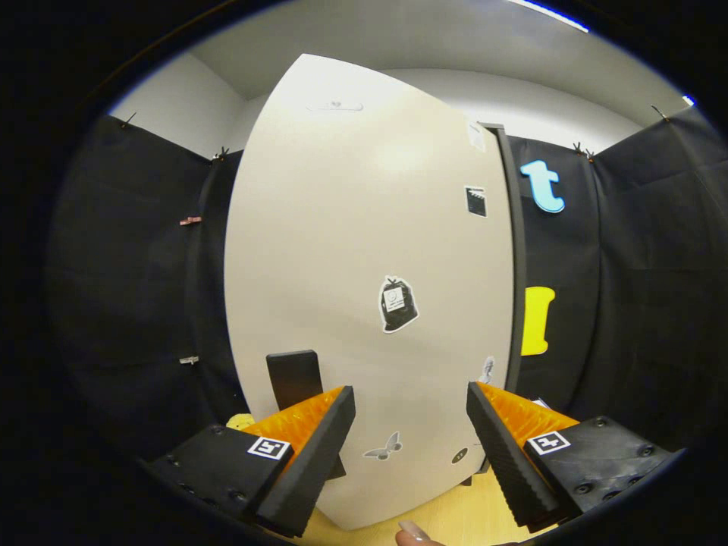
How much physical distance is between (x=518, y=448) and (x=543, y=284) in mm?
848

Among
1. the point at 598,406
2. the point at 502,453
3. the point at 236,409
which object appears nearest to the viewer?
the point at 502,453

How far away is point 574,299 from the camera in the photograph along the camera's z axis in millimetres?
647

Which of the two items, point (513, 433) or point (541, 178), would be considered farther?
point (541, 178)

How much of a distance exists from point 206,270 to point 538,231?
1286 mm

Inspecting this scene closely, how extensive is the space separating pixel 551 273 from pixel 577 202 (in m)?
0.368

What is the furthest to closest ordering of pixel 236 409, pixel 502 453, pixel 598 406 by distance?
pixel 236 409
pixel 598 406
pixel 502 453

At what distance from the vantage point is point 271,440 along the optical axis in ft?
0.245

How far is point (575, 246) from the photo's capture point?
659 mm

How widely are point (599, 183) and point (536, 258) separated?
545mm

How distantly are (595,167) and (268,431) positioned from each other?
4.343ft

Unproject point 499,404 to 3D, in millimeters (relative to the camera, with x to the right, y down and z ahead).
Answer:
(70, 82, 101)

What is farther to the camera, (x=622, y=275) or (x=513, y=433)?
(x=622, y=275)

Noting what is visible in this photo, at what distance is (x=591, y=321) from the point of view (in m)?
0.611

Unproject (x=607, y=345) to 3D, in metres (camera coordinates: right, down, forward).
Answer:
(0.891, 0.309, 0.546)

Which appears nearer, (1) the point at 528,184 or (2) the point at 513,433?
(2) the point at 513,433

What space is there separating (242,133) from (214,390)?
4.724 ft

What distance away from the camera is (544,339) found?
2.211 ft

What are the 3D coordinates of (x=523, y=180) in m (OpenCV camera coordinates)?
(0.583, -0.417, 0.740)

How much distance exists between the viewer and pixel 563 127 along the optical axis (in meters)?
0.743

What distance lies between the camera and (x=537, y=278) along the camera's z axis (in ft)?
2.312

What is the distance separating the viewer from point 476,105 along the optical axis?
91.9cm

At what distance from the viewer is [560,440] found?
0.156 feet
